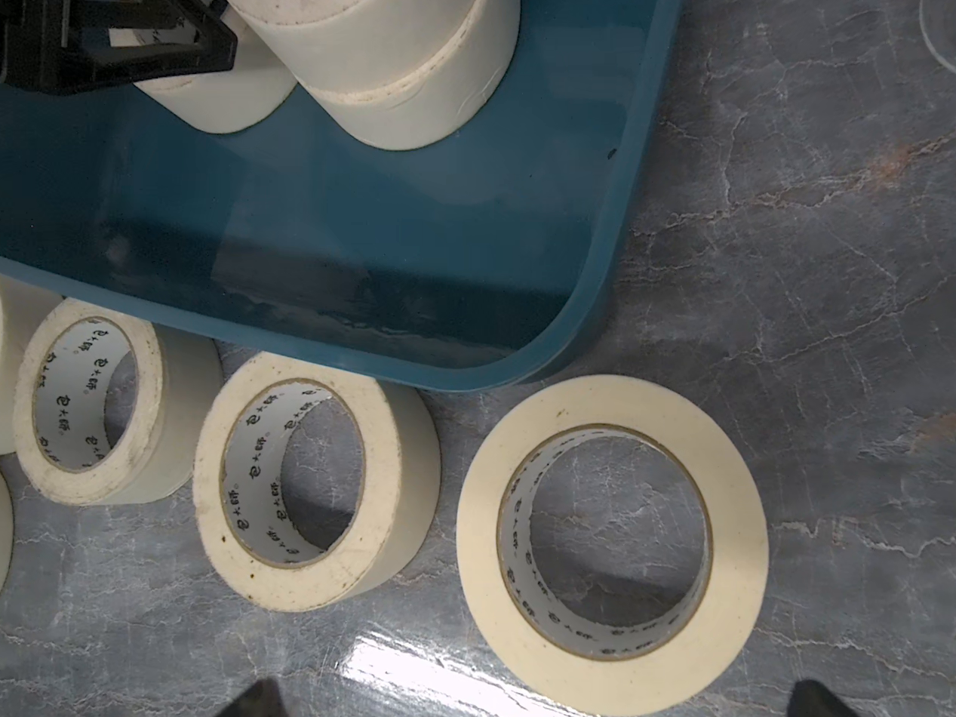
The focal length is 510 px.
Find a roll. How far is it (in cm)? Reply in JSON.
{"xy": [628, 670], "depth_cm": 18.0}
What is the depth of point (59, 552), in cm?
32.5
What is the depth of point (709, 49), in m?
0.23
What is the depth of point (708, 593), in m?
0.17
